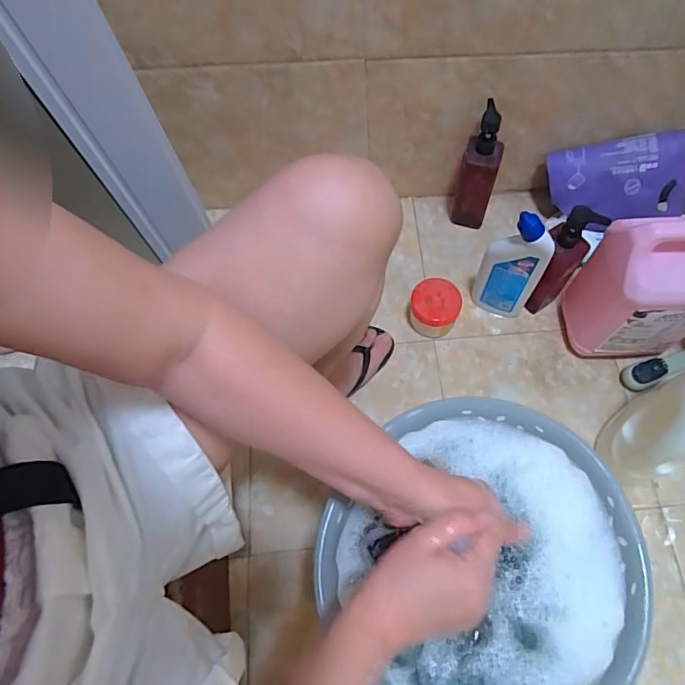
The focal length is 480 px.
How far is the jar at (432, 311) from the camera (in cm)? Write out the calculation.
Edges: (435, 277), (435, 338)
True size: about 8.9 cm
Size in the image = 338 - 277 = 61 px
Distance = focal length * true size / size in the image = 480 * 8.9 / 61 = 70.0 cm
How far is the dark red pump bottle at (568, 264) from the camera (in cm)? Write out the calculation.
Edges: (592, 210), (524, 306)
True size: about 16.0 cm
Size in the image = sqrt((592 - 524)^2 + (306 - 210)^2) = 118 px
Distance = focal length * true size / size in the image = 480 * 16.0 / 118 = 65.1 cm
